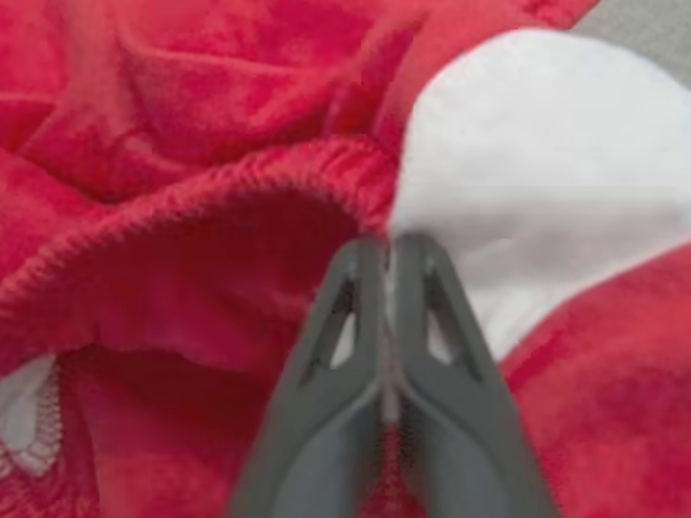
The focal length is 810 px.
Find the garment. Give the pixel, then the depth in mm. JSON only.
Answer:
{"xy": [232, 51], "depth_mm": 133}

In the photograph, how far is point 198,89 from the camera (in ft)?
0.42

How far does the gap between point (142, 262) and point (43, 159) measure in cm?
3.2

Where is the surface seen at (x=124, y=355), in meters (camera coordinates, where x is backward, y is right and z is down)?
(-0.152, -0.041, 0.018)

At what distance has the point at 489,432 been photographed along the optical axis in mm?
74

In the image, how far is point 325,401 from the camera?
78 millimetres

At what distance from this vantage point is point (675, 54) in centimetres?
24.6

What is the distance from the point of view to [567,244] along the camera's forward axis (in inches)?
3.90

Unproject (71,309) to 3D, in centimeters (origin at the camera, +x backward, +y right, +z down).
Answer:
(-13.0, -4.3, 0.8)

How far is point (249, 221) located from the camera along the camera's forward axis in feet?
0.39

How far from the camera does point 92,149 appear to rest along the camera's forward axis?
0.449 feet

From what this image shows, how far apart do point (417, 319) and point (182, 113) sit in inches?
2.46

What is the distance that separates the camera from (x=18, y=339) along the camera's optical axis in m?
0.13
